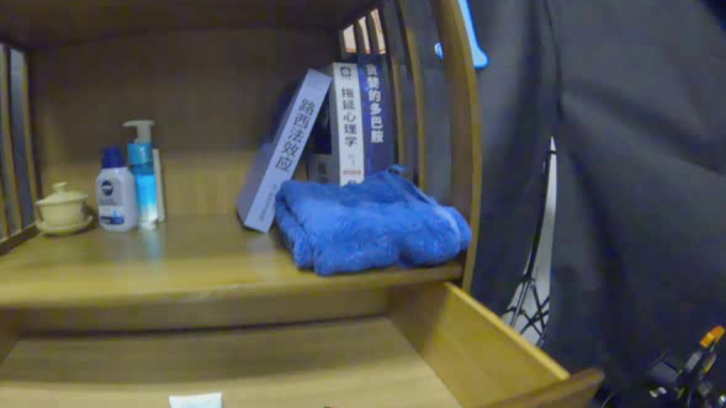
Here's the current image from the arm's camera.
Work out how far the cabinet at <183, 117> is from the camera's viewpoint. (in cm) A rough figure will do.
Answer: 58 centimeters.
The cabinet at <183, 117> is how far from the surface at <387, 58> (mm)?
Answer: 330 millimeters.
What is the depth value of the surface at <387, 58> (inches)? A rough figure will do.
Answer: 20 inches.
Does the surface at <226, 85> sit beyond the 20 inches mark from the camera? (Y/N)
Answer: Y.
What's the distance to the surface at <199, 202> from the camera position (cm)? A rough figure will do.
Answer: 61 centimeters.
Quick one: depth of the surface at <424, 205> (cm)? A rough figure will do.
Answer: 39 centimeters.
